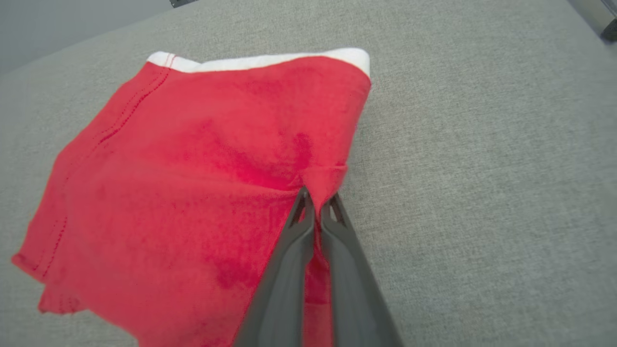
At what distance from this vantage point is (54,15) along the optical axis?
0.497m

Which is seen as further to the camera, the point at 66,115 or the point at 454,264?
the point at 66,115

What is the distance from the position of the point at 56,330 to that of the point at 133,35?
27.1 cm

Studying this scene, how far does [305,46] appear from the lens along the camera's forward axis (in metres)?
0.198

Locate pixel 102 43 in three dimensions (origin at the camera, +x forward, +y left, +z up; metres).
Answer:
(0.251, 0.226, 0.143)

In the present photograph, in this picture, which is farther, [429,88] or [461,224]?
[429,88]

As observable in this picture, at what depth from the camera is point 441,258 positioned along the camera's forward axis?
0.130m

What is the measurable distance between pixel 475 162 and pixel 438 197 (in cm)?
3.4

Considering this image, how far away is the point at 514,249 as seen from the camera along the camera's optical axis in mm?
127

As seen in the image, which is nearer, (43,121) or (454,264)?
(454,264)

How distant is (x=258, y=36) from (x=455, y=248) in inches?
8.71

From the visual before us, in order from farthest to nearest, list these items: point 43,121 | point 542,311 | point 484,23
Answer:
point 43,121
point 484,23
point 542,311

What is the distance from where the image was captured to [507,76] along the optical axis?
16.5cm

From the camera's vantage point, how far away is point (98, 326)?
5.60 inches

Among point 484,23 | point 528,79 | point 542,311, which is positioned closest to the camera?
point 542,311

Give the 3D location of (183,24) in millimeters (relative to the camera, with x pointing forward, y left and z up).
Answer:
(237, 126, 151)

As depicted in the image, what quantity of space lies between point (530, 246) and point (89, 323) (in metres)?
0.271

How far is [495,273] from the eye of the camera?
0.408ft

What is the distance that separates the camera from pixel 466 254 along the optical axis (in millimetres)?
129

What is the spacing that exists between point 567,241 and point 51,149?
14.80 inches

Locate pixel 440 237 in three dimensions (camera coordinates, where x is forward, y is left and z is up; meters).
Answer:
(0.133, -0.076, -0.037)

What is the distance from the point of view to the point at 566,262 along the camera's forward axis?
0.122 m
